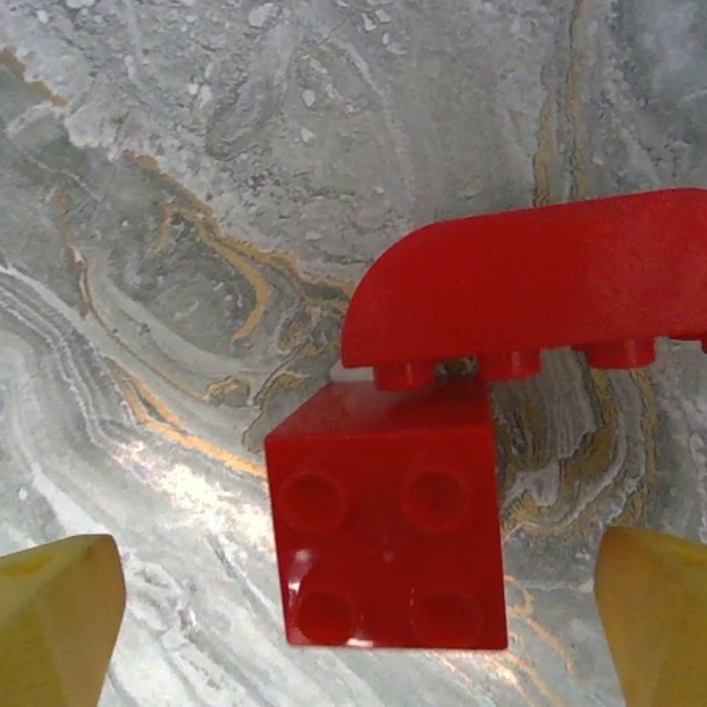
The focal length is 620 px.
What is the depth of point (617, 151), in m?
0.108
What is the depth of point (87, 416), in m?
0.134
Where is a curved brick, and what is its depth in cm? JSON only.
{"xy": [582, 279], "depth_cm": 8.2}
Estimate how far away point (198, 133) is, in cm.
12.2
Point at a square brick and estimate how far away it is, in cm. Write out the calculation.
Position in the image: (392, 533)
Endpoints: (274, 525), (498, 511)
Span in pixels = √((498 - 274)² + (525 - 511)²) = 224 px
Physical span ≈ 3.1 cm
Depth = focal length · physical span / span in pixels = 620 · 3.1 / 224 = 8.6 cm
